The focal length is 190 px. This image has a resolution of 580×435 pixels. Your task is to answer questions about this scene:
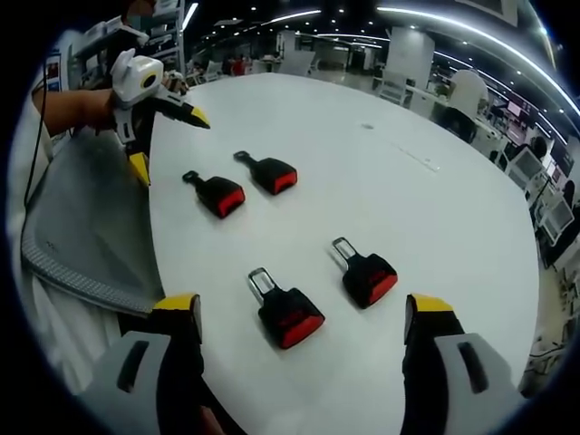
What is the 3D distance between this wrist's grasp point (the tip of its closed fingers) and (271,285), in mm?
94

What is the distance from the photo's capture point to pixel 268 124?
0.523m

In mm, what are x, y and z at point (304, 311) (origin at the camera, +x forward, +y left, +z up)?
(171, -9, -89)

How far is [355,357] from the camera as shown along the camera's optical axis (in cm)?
15.7

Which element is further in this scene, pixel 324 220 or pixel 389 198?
pixel 389 198

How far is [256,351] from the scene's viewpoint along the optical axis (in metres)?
0.159

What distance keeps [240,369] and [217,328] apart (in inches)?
2.03

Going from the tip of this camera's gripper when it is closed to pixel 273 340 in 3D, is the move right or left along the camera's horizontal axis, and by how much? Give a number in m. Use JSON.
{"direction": "left", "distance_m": 0.026}

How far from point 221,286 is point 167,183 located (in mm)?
271

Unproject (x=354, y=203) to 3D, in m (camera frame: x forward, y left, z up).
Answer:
(0.322, -0.104, 0.027)

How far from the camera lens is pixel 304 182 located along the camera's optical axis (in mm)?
353

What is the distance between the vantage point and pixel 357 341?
0.170 meters

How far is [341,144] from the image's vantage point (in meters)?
0.486

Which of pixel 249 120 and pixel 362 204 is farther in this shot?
pixel 249 120

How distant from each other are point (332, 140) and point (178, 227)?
1.434ft

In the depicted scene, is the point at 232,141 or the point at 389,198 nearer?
the point at 389,198

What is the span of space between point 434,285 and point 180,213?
414mm

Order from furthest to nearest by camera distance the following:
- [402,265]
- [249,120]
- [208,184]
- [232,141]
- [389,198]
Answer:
[249,120] → [232,141] → [389,198] → [208,184] → [402,265]

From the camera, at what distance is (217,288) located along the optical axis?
20.3 centimetres

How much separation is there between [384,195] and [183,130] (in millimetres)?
632

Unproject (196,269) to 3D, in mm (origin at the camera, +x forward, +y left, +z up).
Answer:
(216, 126, -65)

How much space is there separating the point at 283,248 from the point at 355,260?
9.4 centimetres

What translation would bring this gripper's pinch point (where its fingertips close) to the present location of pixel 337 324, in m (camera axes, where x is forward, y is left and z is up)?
(0.059, -0.042, -0.054)

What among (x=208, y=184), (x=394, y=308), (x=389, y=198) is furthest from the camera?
(x=389, y=198)

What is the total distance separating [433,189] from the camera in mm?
390

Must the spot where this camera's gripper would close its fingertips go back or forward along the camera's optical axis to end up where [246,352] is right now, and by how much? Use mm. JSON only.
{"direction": "forward", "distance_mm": 31}

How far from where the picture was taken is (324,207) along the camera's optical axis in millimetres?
310
